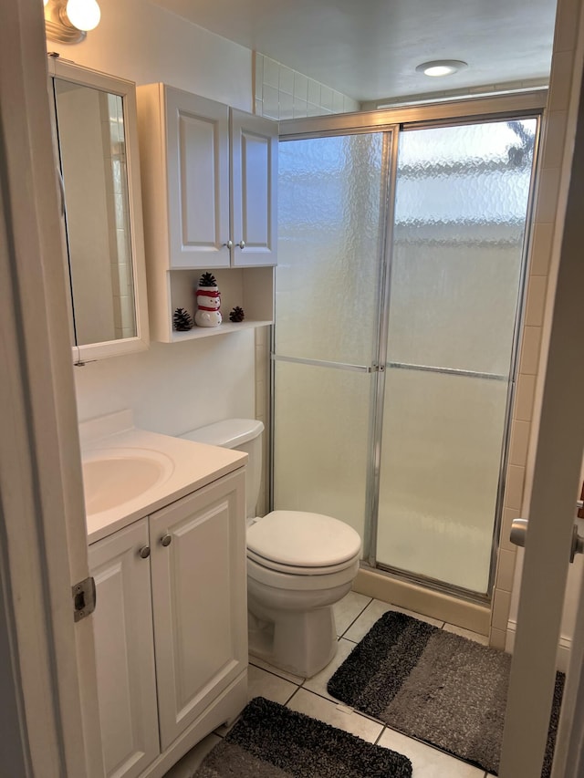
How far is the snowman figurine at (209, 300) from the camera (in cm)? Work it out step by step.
Endpoints: (208, 272), (208, 328)
Real size: about 20.6 cm
Apparent size = 328 - 272 = 56 px
Focal length: about 580 px
Distance from the camera = focal length * real size / apparent size = 580 * 20.6 / 56 = 213.4 cm
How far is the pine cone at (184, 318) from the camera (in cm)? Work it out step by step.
Endpoints: (183, 308), (183, 332)
Real size: about 8.5 cm
Apparent size = 332 - 308 = 24 px
Distance from the camera = focal length * real size / apparent size = 580 * 8.5 / 24 = 205.4 cm
